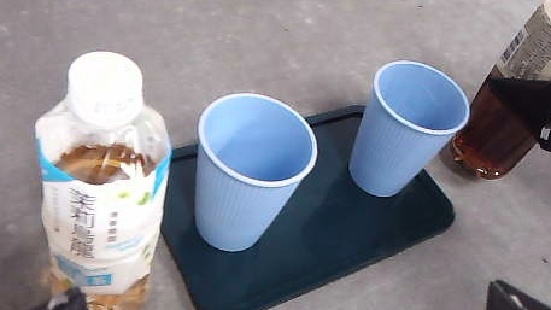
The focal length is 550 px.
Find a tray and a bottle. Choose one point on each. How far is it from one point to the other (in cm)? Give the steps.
Tray: pixel (332, 230), depth ≈ 48.7 cm
Bottle: pixel (104, 144), depth ≈ 25.4 cm
Difference across the image ≈ 14.1 cm
Depth difference = 48.7 − 25.4 = 23.3 cm
Distance = √(difference across the image² + depth difference²) = √(14.1² + 23.3²) = 27.2 cm
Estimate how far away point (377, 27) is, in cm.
71.5
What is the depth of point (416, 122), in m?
0.513
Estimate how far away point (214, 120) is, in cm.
39.1
